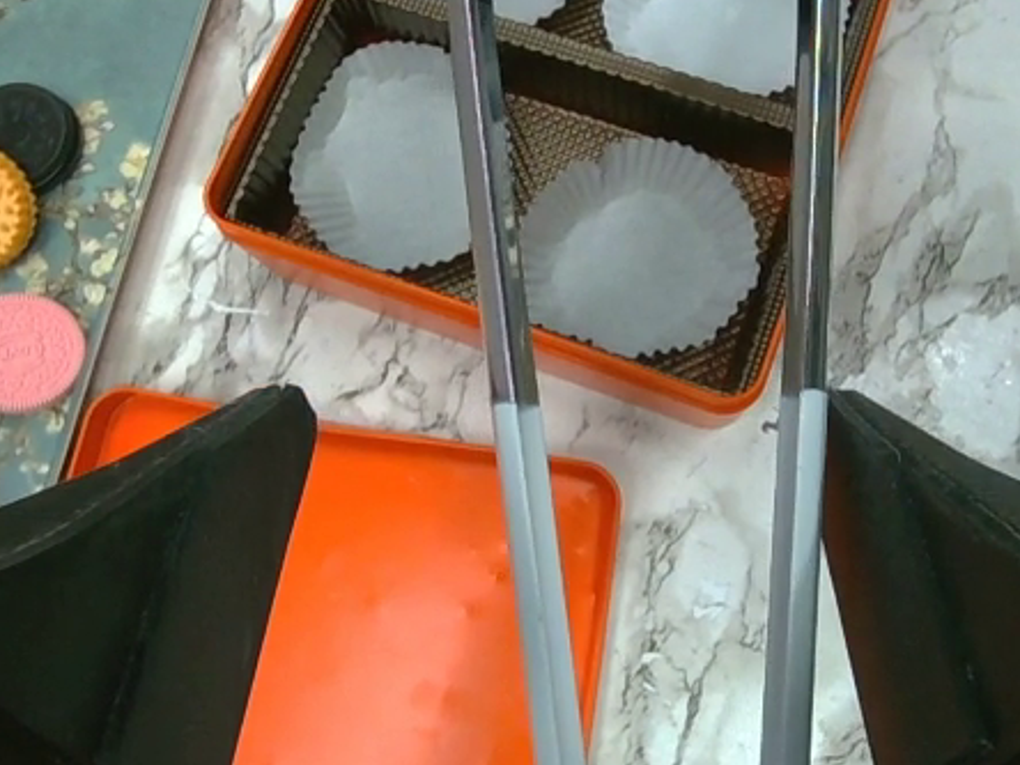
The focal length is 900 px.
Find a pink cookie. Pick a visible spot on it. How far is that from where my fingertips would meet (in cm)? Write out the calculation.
Where the fingertips would meet: pixel (554, 412), depth ≈ 14.9 cm
Pink cookie: pixel (19, 345), depth ≈ 33.2 cm
Forward = object depth − fingertip depth = 33.2 − 14.9 = 18.3 cm
Right of the fingertips ≈ -20.8 cm
Down from the fingertips ≈ -0.1 cm
Straight-line distance = √(forward² + right² + down²) = √(18.3² + (-20.8)² + (-0.1)²) = 27.7 cm
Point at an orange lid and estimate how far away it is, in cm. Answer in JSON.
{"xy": [387, 729], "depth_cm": 31.4}
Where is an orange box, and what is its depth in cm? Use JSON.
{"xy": [671, 389], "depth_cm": 28.6}
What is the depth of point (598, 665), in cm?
31.3
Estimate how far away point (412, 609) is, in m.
0.32
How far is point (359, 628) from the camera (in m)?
0.32
